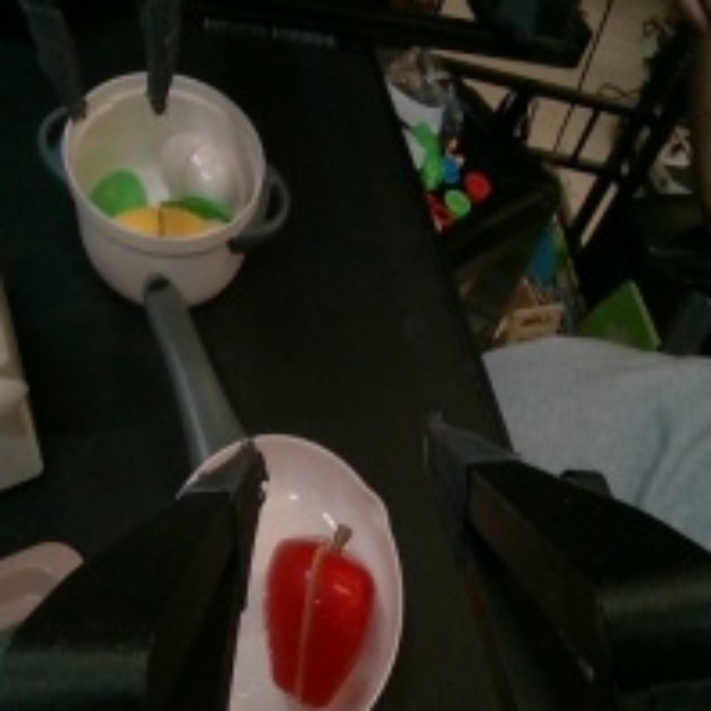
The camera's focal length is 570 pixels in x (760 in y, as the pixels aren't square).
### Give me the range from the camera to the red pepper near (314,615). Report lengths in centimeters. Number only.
23.0

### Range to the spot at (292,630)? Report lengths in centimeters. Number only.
23.3

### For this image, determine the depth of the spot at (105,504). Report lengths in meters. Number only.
0.277

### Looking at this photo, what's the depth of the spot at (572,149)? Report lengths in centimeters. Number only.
116.2

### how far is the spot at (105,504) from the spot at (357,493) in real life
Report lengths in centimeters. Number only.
12.7

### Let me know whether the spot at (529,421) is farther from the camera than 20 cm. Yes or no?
yes

